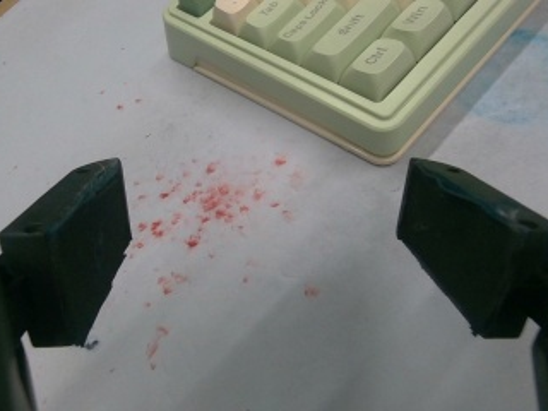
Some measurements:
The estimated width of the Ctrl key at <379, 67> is 22 mm.
